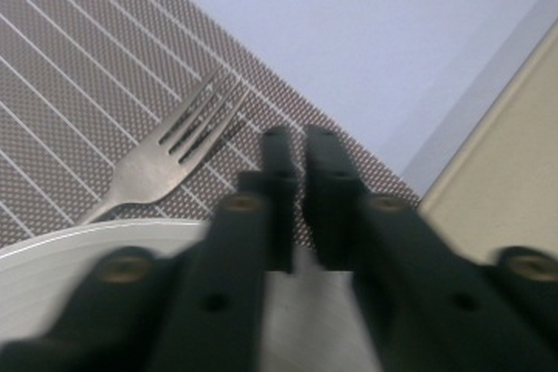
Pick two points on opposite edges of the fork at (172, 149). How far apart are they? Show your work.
Physical size: about 7.1 cm
Edge pixels: (112, 210), (238, 84)
Size in pixels = sqrt((238 - 112)^2 + (210 - 84)^2) = 178 px
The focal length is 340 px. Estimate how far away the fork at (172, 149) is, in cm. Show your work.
Distance from the camera = focal length * physical size / size in pixels = 340 * 7.1 / 178 = 13.6 cm
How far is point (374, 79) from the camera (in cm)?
14.9
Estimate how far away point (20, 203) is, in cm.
12.3
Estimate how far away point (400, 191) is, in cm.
13.7
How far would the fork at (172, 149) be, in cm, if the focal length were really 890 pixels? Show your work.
Distance from the camera = focal length * physical size / size in pixels = 890 * 7.1 / 178 = 35.5 cm
